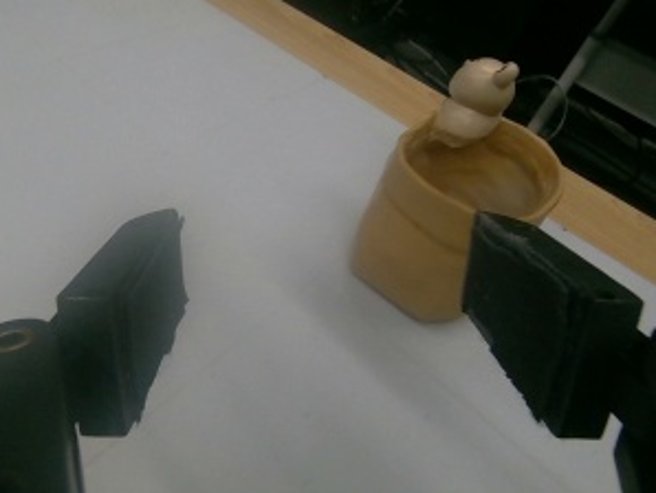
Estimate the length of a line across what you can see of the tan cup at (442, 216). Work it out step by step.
True size ≈ 9.7 cm
Edge pixels: (383, 293), (514, 124)
Apparent size = √((514 - 383)² + (293 - 124)²) = 214 px
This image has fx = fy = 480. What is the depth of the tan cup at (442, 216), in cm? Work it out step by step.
Distance from the camera = focal length · true size / apparent size = 480 · 9.7 / 214 = 21.8 cm
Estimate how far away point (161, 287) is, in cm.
8.6
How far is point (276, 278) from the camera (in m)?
0.237
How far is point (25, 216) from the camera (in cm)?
23.7
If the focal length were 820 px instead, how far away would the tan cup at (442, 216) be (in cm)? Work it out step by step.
Distance from the camera = focal length · true size / apparent size = 820 · 9.7 / 214 = 37.2 cm
